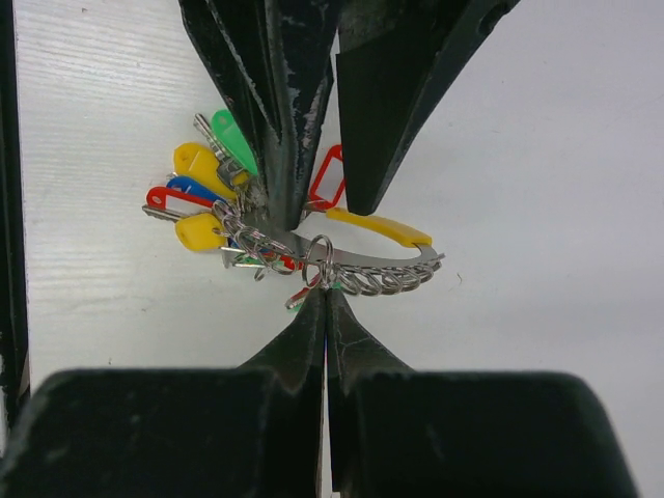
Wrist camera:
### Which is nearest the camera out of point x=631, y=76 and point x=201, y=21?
point x=201, y=21

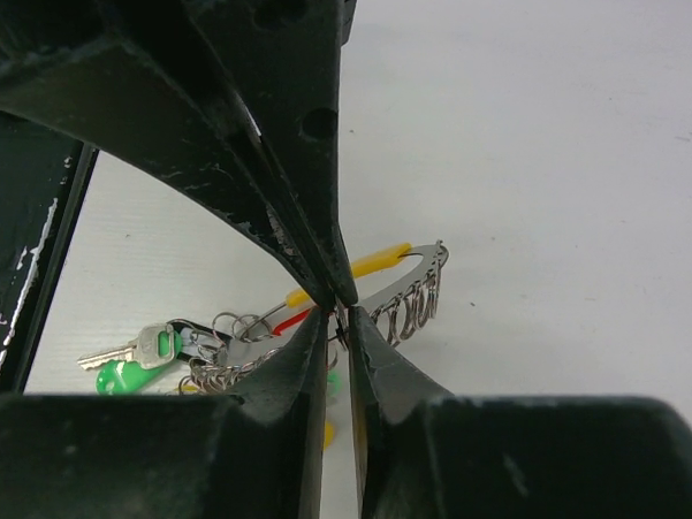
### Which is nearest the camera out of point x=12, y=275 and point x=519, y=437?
point x=519, y=437

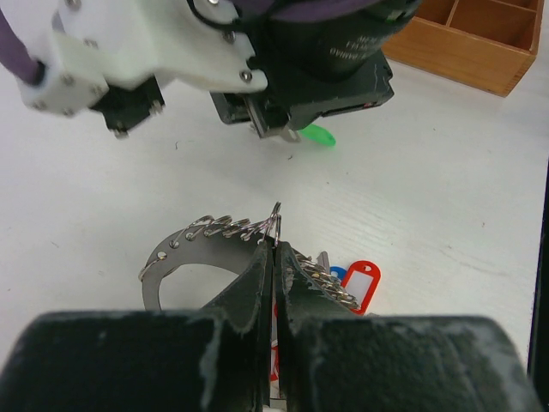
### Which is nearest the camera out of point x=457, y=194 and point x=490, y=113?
point x=457, y=194

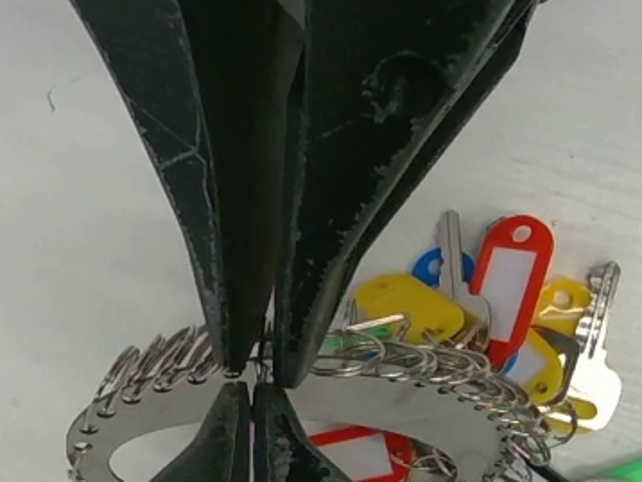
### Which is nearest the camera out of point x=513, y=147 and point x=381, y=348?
point x=381, y=348

